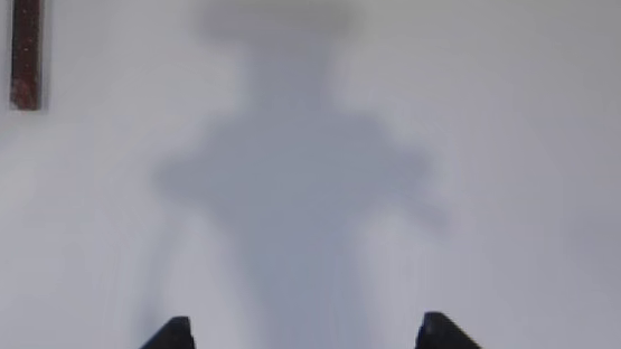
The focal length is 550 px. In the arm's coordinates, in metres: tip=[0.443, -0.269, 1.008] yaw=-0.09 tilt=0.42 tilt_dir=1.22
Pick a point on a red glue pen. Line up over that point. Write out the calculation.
Red glue pen: pixel (26, 36)
Where the gripper would land: (256, 249)
Gap right in the picture ≈ -0.133 m
Gap up in the picture ≈ 0.127 m
Picture right, in the arm's axes = (cos(yaw), sin(yaw)) = (cos(-0.09), sin(-0.09)) = (0.996, -0.090)
Picture up, in the arm's axes = (-sin(yaw), cos(yaw)) = (0.090, 0.996)
Move = gap right × picture right + gap up × picture up = -0.133 × (0.996, -0.090) + 0.127 × (0.090, 0.996) = (-0.121, 0.138) m
New position = tip + move = (0.443, -0.269) + (-0.121, 0.138) = (0.322, -0.131) m
Length of the move = √((-0.121)² + 0.138²) = 0.184 m
Lined up before moving (within 0.02 m)? 0.184 ≥ 0.02, so no
